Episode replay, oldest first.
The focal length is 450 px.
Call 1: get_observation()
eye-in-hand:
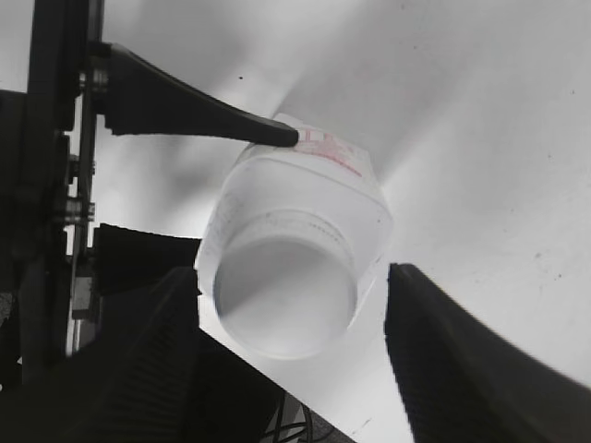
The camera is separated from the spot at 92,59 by fourteen centimetres.
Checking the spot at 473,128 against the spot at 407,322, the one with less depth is the spot at 407,322.
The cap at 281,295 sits twelve centimetres from the camera.
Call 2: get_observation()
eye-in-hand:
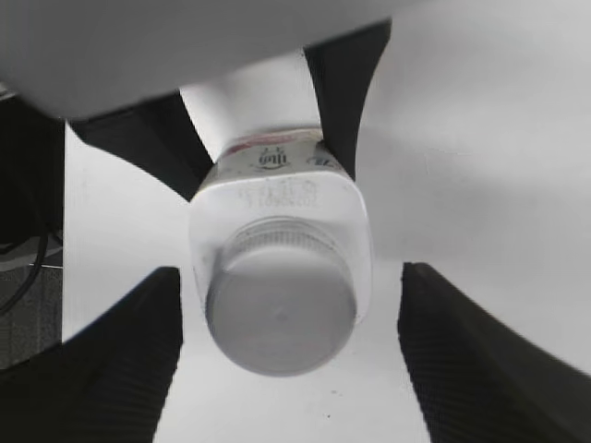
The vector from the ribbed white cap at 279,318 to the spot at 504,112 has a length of seventeen centimetres.
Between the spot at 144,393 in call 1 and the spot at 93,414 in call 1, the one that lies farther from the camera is the spot at 144,393 in call 1.
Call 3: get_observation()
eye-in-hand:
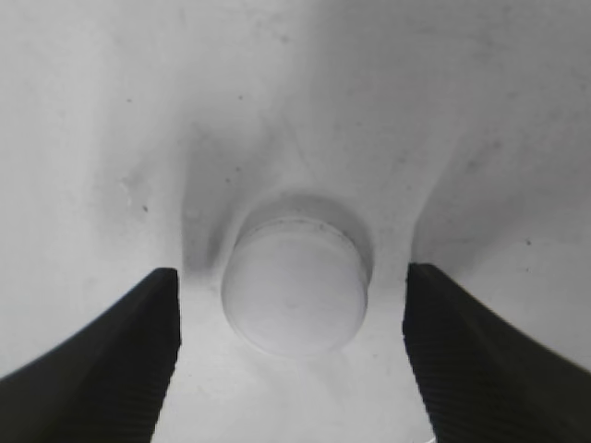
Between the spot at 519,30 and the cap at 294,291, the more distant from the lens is the cap at 294,291.
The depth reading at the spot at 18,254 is thirteen centimetres.
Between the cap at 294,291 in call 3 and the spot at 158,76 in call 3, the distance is six centimetres.
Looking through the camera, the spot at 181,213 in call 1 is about twenty-five centimetres away.
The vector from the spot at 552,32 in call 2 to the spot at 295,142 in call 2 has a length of fifteen centimetres.
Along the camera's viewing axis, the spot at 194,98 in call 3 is eleven centimetres out.
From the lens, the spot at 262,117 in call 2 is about twenty-two centimetres away.
